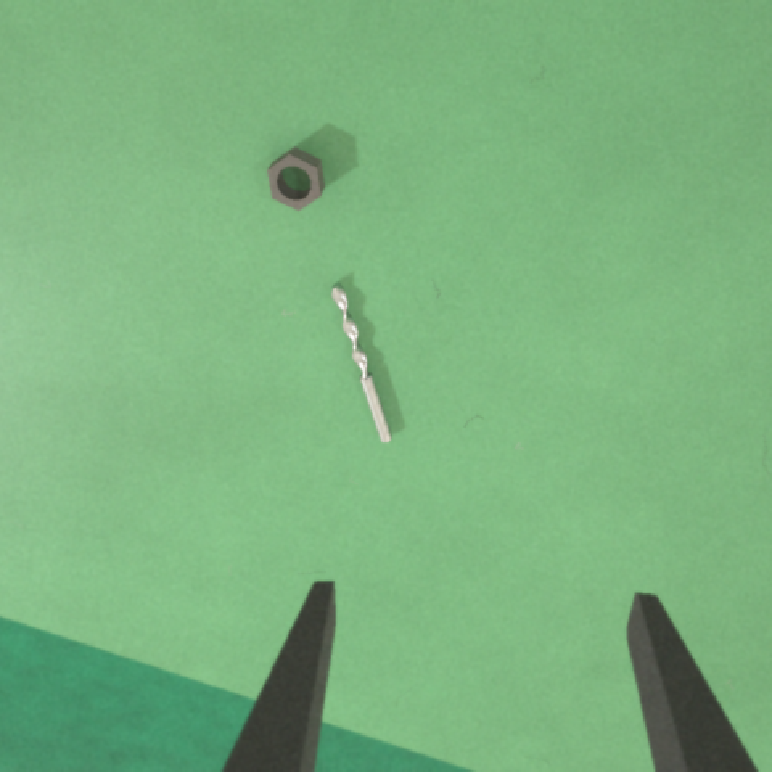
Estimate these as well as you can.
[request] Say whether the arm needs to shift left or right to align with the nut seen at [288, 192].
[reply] Left, I think.
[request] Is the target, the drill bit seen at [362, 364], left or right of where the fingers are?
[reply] That's left.
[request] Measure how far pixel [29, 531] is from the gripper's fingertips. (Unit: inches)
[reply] Roughly 8.4 in.
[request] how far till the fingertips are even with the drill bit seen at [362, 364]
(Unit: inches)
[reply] The drill bit seen at [362, 364]: 4.1 in.
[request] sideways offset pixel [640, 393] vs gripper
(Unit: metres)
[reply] For pixel [640, 393]: 0.052 m right.
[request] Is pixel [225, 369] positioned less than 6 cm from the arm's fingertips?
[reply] no
